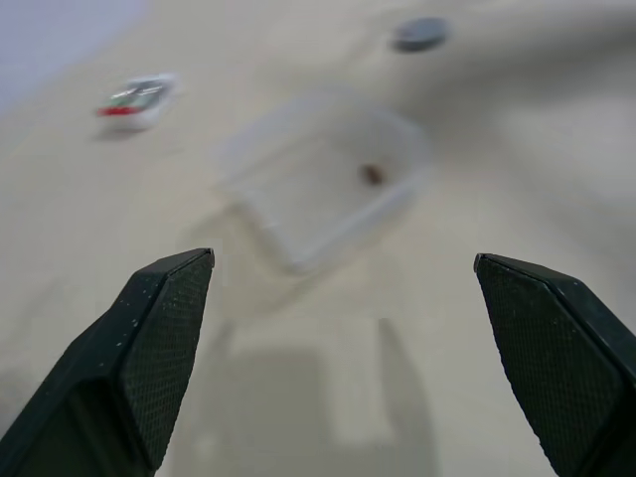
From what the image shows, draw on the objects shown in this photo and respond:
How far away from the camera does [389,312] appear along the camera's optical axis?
207mm

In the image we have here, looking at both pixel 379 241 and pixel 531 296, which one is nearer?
pixel 531 296

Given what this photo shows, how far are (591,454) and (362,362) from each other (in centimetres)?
13.6

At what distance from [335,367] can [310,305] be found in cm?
4.1

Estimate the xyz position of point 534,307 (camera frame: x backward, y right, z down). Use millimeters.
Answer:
(-77, 43, 14)

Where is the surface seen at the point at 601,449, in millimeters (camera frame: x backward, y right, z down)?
(-61, 44, 33)

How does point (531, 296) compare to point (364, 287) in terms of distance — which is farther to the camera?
point (364, 287)

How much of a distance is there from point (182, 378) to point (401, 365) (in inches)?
5.12

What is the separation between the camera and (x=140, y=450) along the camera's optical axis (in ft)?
0.211

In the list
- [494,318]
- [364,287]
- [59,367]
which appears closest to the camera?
[59,367]

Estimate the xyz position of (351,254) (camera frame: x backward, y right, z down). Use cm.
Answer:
(-23.9, 2.0, 1.0)

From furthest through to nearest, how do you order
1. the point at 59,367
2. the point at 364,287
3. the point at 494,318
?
the point at 364,287 → the point at 494,318 → the point at 59,367

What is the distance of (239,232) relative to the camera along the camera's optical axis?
0.285 metres

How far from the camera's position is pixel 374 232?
245 millimetres

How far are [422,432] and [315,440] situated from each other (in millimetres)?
47

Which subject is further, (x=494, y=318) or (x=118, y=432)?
(x=494, y=318)

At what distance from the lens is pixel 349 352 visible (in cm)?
19.9

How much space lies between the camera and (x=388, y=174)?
0.902ft

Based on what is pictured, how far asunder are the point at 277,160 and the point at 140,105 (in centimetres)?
25.2

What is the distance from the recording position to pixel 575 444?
0.214ft

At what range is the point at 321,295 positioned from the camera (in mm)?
227

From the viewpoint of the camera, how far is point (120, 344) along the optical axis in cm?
6.1

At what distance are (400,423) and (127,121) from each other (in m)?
0.456
